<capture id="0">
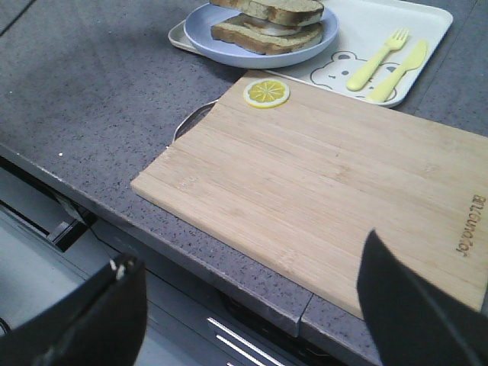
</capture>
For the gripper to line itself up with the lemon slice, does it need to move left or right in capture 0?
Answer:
right
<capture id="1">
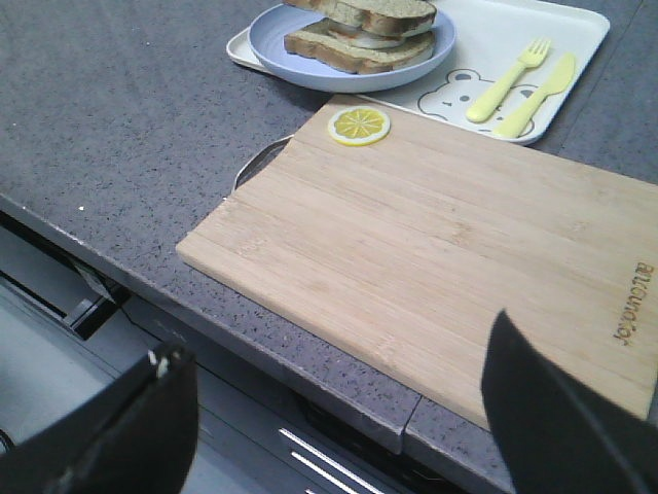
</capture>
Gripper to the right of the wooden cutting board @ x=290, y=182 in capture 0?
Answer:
no
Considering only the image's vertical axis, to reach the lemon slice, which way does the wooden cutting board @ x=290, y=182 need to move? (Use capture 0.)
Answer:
up
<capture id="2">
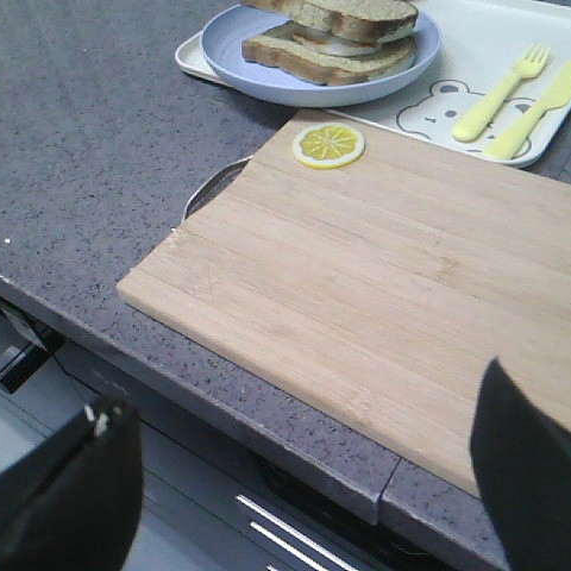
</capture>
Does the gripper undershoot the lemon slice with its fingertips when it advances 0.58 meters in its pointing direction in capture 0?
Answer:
no
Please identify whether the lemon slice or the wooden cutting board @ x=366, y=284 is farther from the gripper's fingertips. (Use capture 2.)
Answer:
the lemon slice
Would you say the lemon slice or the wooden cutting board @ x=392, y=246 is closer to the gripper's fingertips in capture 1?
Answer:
the wooden cutting board
